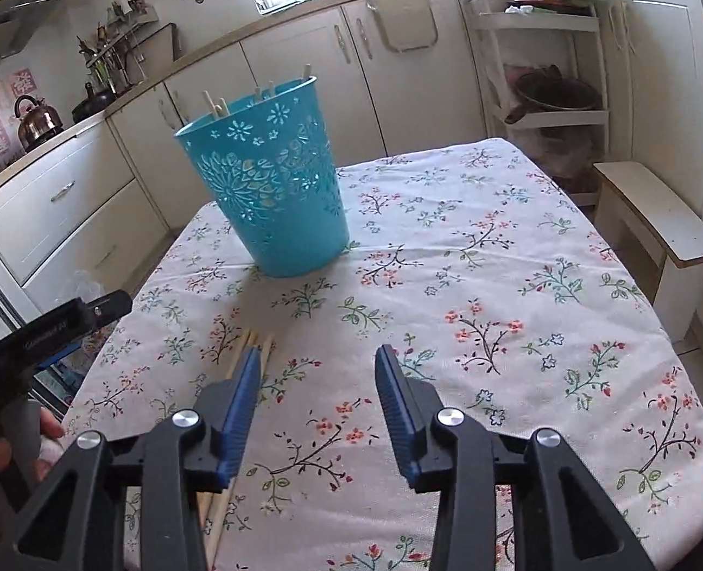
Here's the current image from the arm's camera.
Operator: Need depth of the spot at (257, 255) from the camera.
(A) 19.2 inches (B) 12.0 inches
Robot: B
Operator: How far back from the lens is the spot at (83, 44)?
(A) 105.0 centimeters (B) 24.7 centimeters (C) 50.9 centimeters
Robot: A
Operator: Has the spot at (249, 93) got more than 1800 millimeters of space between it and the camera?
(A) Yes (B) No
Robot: B
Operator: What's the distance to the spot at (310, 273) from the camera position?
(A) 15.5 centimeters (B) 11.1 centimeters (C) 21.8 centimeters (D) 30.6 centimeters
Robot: D
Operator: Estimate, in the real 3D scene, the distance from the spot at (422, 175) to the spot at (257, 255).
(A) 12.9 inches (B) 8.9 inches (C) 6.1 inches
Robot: B
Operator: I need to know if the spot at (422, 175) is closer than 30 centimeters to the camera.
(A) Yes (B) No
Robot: B
